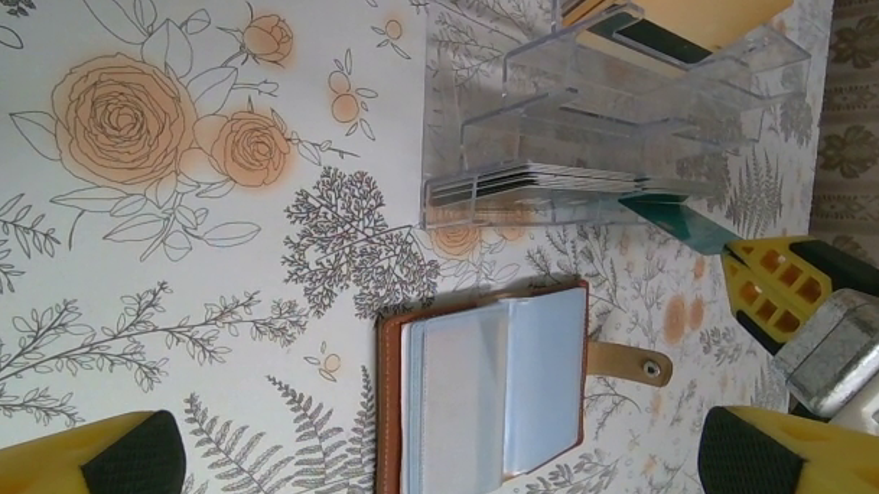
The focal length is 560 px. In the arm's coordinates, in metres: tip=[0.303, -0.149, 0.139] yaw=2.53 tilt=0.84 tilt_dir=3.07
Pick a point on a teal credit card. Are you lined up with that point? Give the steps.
Teal credit card: at (666, 213)
Going straight down, the gripper lands at: (176, 319)
Offset right in the image ≈ 0.230 m
Offset up in the image ≈ 0.028 m
Image right, in the arm's axes = (cos(yaw), sin(yaw)) = (cos(2.53), sin(2.53)) = (-0.819, 0.574)
Image up, in the arm's axes = (-sin(yaw), cos(yaw)) = (-0.574, -0.819)
Move = offset right * image right + offset up * image up = 0.230 * (-0.819, 0.574) + 0.028 * (-0.574, -0.819) = (-0.204, 0.109) m
Goal = tip + move = (0.303, -0.149) + (-0.204, 0.109) = (0.099, -0.040) m
Distance to move = sqrt((-0.204)^2 + 0.109^2) = 0.231 m
Lined up (within 0.02 m)? 0.231 >= 0.02, so no
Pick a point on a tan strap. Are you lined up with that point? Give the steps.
Tan strap: at (621, 361)
Going straight down, the gripper lands at: (176, 319)
Offset right in the image ≈ 0.253 m
Offset up in the image ≈ -0.065 m
Image right, in the arm's axes = (cos(yaw), sin(yaw)) = (cos(2.53), sin(2.53)) = (-0.819, 0.574)
Image up, in the arm's axes = (-sin(yaw), cos(yaw)) = (-0.574, -0.819)
Move = offset right * image right + offset up * image up = 0.253 * (-0.819, 0.574) + (-0.065) * (-0.574, -0.819) = (-0.170, 0.198) m
Goal = tip + move = (0.303, -0.149) + (-0.170, 0.198) = (0.133, 0.049) m
Distance to move = sqrt((-0.170)^2 + 0.198^2) = 0.261 m
Lined up (within 0.02 m)? 0.261 >= 0.02, so no
